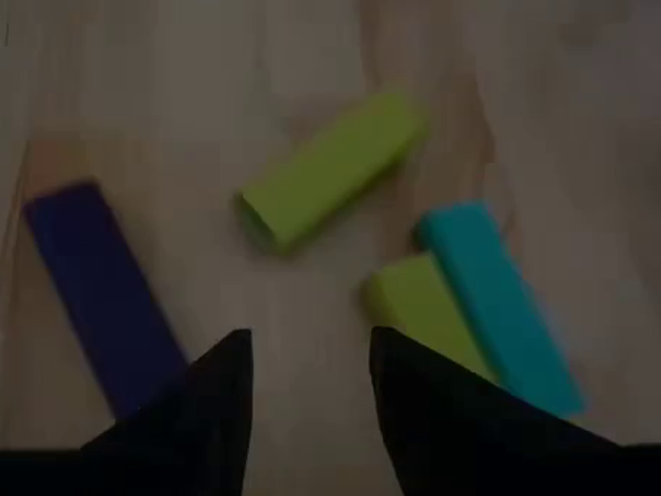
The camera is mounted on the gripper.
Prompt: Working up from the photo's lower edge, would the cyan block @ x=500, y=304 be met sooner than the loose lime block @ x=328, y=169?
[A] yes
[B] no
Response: [A] yes

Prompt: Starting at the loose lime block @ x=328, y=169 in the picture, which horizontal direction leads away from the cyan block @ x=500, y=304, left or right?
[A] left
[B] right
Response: [A] left

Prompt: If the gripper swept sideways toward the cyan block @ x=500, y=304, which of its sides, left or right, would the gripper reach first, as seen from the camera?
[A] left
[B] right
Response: [A] left

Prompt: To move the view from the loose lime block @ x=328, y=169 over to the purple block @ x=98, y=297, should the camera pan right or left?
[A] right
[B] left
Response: [B] left

